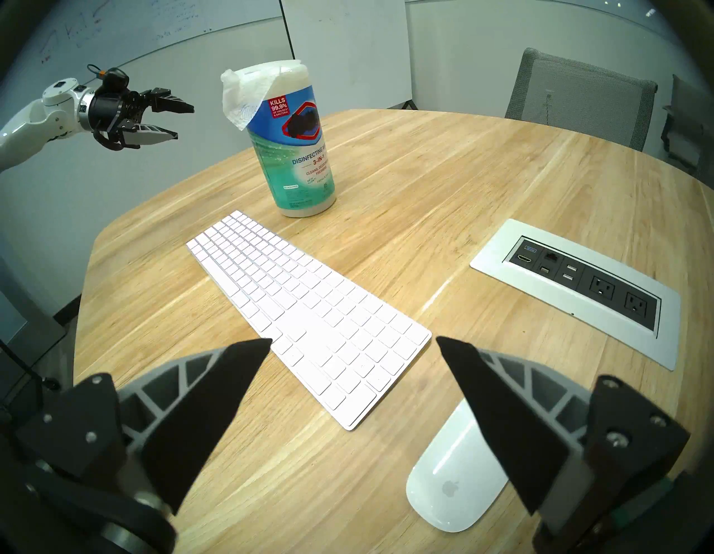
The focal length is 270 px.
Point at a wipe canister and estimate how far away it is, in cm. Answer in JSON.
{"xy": [269, 98], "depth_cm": 32.1}
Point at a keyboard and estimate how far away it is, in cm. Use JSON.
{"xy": [340, 339], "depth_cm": 26.6}
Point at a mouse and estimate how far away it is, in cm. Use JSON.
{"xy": [457, 477], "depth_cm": 16.2}
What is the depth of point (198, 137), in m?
1.678
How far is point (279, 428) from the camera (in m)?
0.218
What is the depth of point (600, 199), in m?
0.371
